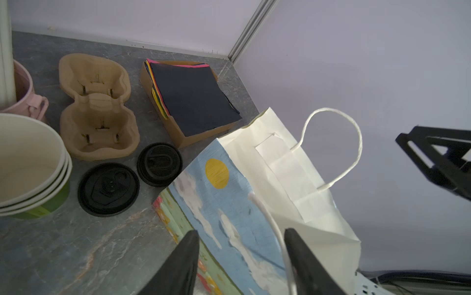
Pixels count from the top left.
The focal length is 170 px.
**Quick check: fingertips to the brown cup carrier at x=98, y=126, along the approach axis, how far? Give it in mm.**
244 mm

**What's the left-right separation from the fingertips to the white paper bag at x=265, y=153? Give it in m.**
Right: 0.041 m

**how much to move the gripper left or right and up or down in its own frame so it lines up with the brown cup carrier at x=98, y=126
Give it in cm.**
Left: 26.7 cm, down: 2.5 cm

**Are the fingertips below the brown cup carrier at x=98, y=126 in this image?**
Yes

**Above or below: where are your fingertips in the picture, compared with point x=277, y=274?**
Above

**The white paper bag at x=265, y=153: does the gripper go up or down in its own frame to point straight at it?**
Down

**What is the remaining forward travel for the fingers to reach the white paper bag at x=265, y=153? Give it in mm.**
144 mm

